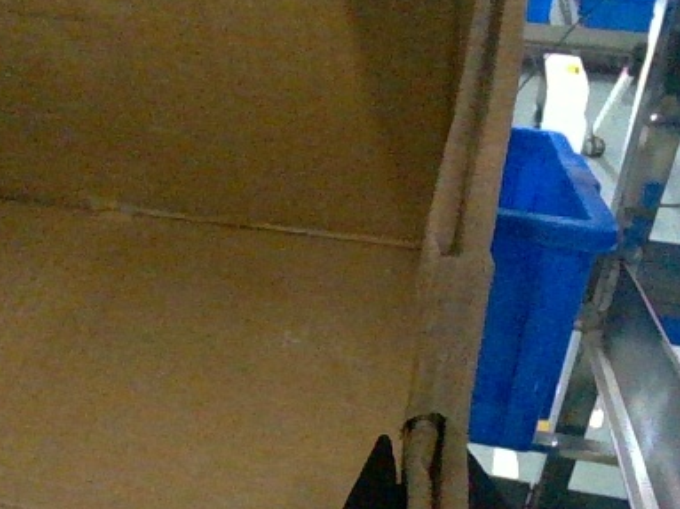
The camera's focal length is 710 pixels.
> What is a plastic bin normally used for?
Storing or carrying items
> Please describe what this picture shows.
The picture shows the brown cardboard interior and edge of a box in the foreground, with a blue plastic bin and a metal frame to its right.
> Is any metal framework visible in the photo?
Yes, it is.
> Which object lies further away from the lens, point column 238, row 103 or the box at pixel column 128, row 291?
The box at pixel column 128, row 291
